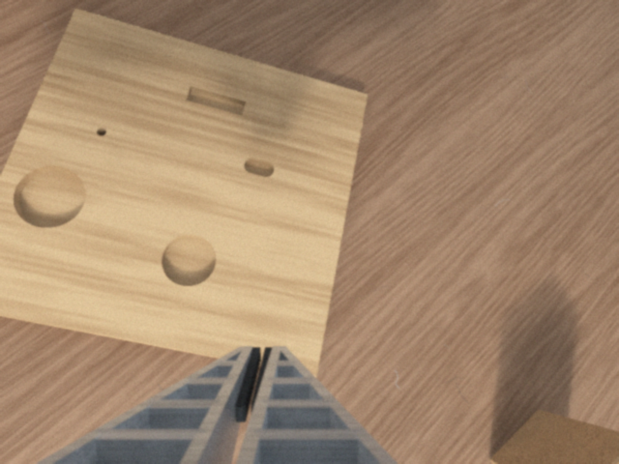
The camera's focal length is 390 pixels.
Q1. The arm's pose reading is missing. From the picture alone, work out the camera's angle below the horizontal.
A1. 73°

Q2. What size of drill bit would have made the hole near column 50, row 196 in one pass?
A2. 0.03 meters

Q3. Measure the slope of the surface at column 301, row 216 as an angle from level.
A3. 0°

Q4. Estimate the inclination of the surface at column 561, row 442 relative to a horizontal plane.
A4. 90°

